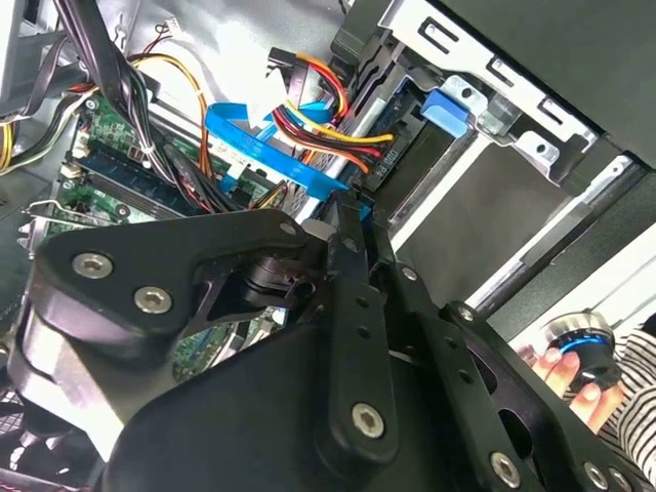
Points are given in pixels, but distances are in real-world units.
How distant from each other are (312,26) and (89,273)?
0.825 feet

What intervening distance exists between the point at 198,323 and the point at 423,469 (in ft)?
0.19

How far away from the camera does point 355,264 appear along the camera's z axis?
0.11 m

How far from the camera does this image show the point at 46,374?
0.07 metres

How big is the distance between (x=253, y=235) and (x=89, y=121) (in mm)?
254

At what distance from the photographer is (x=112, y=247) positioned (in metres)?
0.07

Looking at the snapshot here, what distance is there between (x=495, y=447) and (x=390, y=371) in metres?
0.02

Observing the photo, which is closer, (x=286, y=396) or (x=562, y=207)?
(x=286, y=396)

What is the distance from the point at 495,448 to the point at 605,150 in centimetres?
11.4

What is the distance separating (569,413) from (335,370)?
61 mm

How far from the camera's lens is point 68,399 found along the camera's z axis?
6.9cm

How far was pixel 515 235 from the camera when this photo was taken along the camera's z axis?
180 millimetres

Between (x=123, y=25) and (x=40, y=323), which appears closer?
(x=40, y=323)

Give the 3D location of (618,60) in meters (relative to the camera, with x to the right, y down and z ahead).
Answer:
(0.086, -0.054, 0.118)

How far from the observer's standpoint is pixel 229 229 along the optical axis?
3.83 inches

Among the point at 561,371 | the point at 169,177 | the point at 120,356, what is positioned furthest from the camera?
the point at 561,371

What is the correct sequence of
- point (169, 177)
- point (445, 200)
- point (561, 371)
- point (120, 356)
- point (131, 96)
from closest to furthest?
1. point (120, 356)
2. point (131, 96)
3. point (169, 177)
4. point (445, 200)
5. point (561, 371)

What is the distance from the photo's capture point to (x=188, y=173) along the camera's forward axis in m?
0.25

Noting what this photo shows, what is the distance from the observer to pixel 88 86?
256mm

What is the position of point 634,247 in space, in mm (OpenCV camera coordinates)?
(273, 3, 355)

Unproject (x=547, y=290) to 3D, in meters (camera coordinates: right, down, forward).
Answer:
(0.089, 0.019, 0.162)

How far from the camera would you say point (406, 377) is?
0.285 ft

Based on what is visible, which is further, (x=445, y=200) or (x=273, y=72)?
(x=445, y=200)
